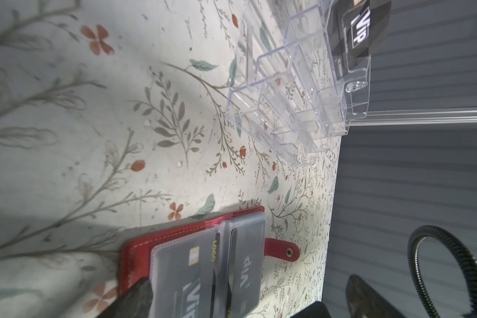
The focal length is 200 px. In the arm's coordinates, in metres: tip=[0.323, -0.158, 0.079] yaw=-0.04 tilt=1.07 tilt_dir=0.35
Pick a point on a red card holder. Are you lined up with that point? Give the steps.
Red card holder: pixel (137, 251)
Spot straight below the gripper: (177, 257)
Error right in the image ~ -0.020 m
Error up in the image ~ 0.011 m
Image right, in the arm's axes = (cos(yaw), sin(yaw)) = (cos(-0.04), sin(-0.04)) = (0.999, -0.040)
Image up, in the arm's axes = (-sin(yaw), cos(yaw)) = (0.040, 0.999)
Move = error right * image right + error up * image up = -0.020 * (0.999, -0.040) + 0.011 * (0.040, 0.999) = (-0.020, 0.012) m
Target = tip + move = (0.323, -0.158) + (-0.020, 0.012) = (0.303, -0.146) m
Distance to move = sqrt((-0.020)**2 + 0.012**2) = 0.023 m
Lined up (within 0.02 m)? 0.023 >= 0.02, so no
